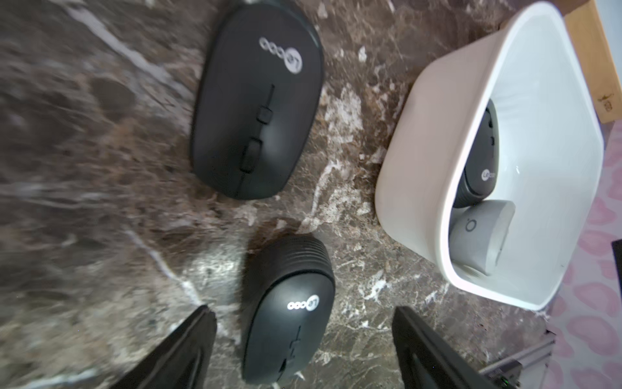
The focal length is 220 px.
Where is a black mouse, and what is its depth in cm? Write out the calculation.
Position in the image: (260, 89)
Edges: (200, 84), (315, 112)
Apparent size = √((315 - 200)² + (112 - 84)²) = 118 px
Actual size ≈ 5.4 cm
Depth = focal length × actual size / apparent size = 220 × 5.4 / 118 = 10.1 cm
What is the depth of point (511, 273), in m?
0.233
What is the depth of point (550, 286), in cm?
22.0
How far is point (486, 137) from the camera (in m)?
0.185
